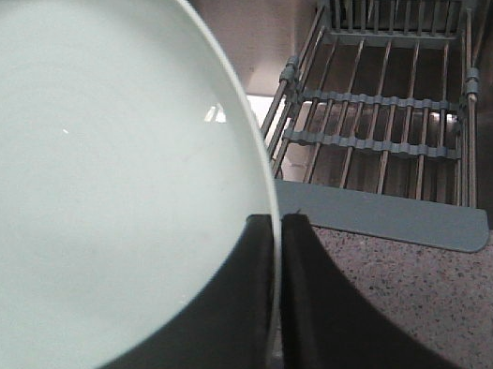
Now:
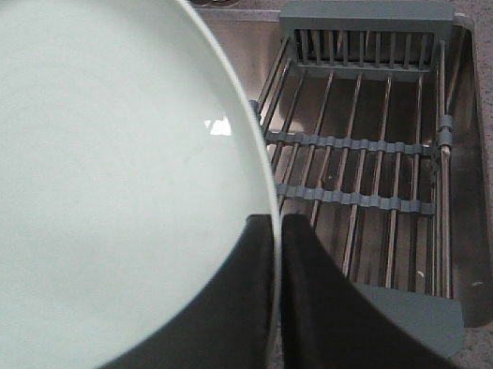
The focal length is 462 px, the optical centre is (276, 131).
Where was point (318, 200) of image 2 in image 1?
[352, 147]
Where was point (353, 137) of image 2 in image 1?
[384, 94]
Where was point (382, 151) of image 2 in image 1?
[411, 106]
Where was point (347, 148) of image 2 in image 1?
[378, 104]
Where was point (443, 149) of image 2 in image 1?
[470, 96]
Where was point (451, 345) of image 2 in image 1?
[477, 241]
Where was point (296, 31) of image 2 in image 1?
[331, 0]
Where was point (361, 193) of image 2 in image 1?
[391, 141]
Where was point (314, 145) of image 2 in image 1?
[347, 101]
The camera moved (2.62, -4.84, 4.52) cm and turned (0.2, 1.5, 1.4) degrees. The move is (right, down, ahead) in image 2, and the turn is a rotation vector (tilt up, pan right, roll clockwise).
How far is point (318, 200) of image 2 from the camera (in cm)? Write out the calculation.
Match in image 1: (352, 147)
Lens distortion: small
Without the rotation = (352, 147) rotated by (-0.2, -1.5, -1.4) degrees = (340, 147)
Parallax in y = 147 - 200 = -53 px
Pixels from centre = 147 - 131 = 16 px
Depth = (focal length × move down - pixels from centre × move ahead) / parallax = (462 × (-4.84) - 16 × 4.52) / (-53) = (-2236.08 - 72.32) / (-53) = -2308.4 / (-53) = 43.6 cm
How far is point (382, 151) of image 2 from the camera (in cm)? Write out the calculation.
Match in image 1: (411, 106)
Lens distortion: small
Without the rotation = (411, 106) rotated by (-0.2, -1.5, -1.4) degrees = (397, 105)
Parallax in y = 105 - 151 = -46 px
Pixels from centre = 105 - 131 = -26 px
Depth = (focal length × move down - pixels from centre × move ahead) / parallax = (462 × (-4.84) - (-26) × 4.52) / (-46) = (-2236.08 - (-117.52)) / (-46) = -2118.56 / (-46) = 46.1 cm
